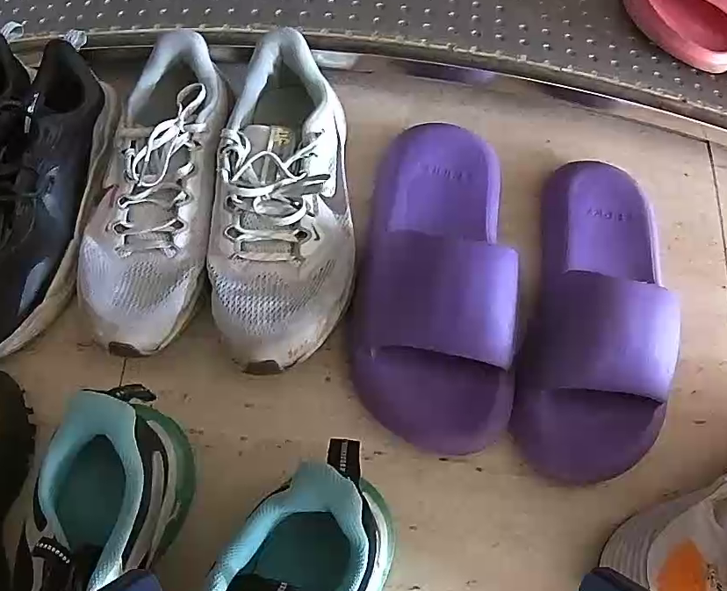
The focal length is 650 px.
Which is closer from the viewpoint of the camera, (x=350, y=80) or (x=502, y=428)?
(x=502, y=428)

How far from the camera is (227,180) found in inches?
15.62

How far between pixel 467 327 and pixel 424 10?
0.958 feet

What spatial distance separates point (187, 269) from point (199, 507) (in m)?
0.15

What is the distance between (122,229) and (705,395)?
0.43 metres

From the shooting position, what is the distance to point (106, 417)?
31.1cm

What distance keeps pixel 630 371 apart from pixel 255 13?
396 mm

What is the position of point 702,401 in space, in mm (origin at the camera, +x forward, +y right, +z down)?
(428, 249, 70)

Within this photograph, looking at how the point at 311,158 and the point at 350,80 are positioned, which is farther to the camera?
the point at 350,80

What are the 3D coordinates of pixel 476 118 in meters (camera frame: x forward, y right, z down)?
(0.520, 0.091, -0.147)

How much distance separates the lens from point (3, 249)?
0.40 meters

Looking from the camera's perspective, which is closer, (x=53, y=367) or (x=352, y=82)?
(x=53, y=367)

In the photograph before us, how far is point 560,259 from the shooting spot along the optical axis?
17.40 inches

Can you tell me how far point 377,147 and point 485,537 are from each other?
299mm

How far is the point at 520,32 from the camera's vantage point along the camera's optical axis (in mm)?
503

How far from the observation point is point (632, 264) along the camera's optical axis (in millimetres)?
441

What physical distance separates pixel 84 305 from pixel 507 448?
0.951 ft

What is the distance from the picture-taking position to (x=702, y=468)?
0.41 meters

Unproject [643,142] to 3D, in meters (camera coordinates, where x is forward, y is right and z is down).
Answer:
(0.523, 0.240, -0.141)

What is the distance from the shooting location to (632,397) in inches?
15.23

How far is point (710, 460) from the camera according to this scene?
408 millimetres
